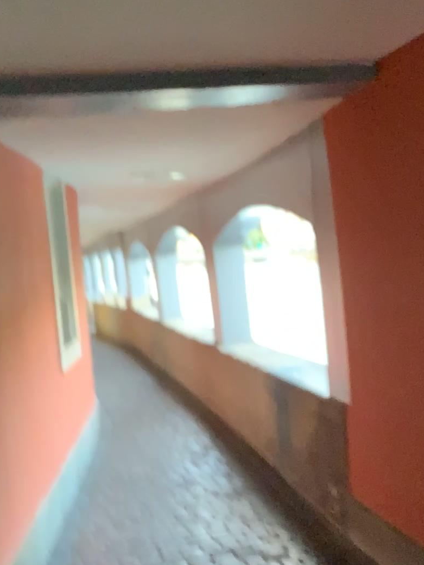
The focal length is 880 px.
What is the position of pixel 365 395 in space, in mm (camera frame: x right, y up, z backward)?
(665, -489, -3770)

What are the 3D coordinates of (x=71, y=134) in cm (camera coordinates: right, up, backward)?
(-58, 61, -367)

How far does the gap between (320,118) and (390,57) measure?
771 millimetres

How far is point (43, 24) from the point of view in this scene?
2339mm

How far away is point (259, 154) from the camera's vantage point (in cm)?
455

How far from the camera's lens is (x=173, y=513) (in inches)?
191

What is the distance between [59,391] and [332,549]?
1798 millimetres

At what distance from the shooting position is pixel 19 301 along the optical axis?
4273 millimetres

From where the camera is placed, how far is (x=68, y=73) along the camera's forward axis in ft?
9.42

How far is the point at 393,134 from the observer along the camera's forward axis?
3.21m

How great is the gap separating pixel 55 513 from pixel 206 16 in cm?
288

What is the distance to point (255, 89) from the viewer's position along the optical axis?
3.13 m

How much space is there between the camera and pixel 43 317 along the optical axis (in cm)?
497

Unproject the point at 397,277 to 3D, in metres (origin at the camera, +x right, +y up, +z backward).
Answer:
(0.71, 0.02, -3.30)

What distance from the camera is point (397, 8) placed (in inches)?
98.3

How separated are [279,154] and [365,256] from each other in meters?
1.15
